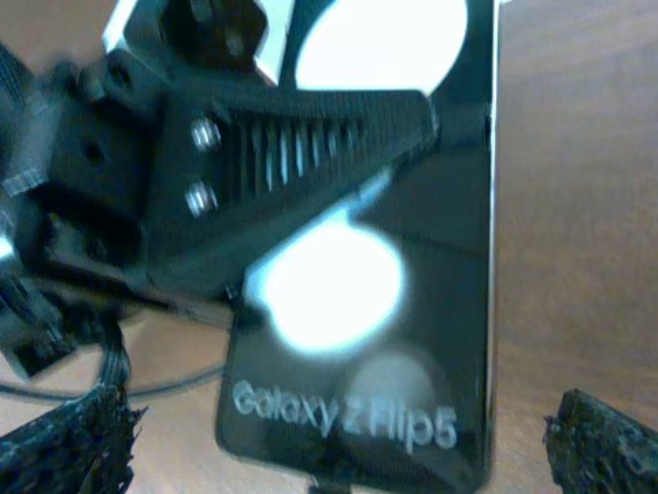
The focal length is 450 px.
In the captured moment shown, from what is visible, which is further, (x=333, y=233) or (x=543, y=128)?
(x=543, y=128)

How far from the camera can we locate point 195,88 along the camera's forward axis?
0.141 meters

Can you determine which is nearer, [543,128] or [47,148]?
[47,148]

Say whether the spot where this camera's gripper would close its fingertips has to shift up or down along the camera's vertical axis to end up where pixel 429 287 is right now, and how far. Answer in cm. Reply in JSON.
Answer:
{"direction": "up", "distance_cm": 2.5}

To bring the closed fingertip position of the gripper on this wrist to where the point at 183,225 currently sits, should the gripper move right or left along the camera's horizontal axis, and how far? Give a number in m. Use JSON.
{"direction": "left", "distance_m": 0.043}

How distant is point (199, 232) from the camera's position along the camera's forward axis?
0.392ft

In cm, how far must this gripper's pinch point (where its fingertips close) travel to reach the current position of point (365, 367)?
1.1

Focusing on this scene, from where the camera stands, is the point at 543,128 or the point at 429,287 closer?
the point at 429,287

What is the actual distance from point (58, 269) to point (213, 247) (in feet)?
0.139

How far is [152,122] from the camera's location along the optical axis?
13.6cm

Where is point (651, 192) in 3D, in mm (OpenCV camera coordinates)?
(185, -31, 245)

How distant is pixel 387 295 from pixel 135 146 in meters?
0.090

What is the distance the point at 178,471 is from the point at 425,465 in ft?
1.343

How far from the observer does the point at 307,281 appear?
0.118 metres

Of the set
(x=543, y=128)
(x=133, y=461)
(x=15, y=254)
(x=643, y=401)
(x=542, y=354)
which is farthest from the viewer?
(x=133, y=461)

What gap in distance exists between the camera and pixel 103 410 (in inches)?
3.39

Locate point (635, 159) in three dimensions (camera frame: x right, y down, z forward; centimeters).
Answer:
(19.0, -5.4, 26.5)

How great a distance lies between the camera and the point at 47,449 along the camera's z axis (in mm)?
71

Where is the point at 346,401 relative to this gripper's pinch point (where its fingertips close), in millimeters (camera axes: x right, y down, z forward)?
(0, 1, 7)

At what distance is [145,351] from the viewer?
664mm

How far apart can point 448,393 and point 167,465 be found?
1.442 ft

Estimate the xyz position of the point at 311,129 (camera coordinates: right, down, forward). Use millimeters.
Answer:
(-5, -33, 125)

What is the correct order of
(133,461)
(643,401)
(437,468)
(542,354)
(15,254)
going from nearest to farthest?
(437,468)
(15,254)
(643,401)
(542,354)
(133,461)

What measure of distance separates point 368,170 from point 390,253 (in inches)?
0.86

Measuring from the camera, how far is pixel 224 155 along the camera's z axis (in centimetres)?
13.1

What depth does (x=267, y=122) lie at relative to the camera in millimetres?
130
